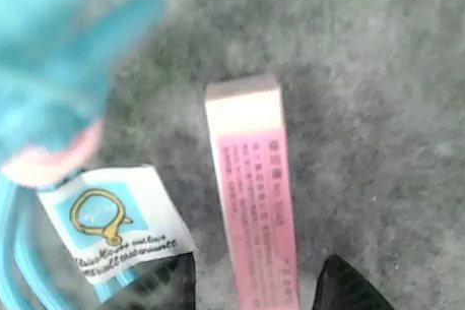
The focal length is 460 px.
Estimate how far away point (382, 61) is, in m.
0.103
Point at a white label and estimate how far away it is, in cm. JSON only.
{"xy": [114, 223], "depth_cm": 11.4}
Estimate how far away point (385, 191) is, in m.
0.117
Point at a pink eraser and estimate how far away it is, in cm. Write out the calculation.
Pixel: (254, 223)
Opposite edges: (220, 204), (290, 195)
Size in the image = √((290 - 220)² + (204 - 195)²) = 71 px
True size ≈ 1.6 cm
Depth = focal length · true size / size in the image = 460 · 1.6 / 71 = 10.4 cm
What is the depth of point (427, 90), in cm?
10.6
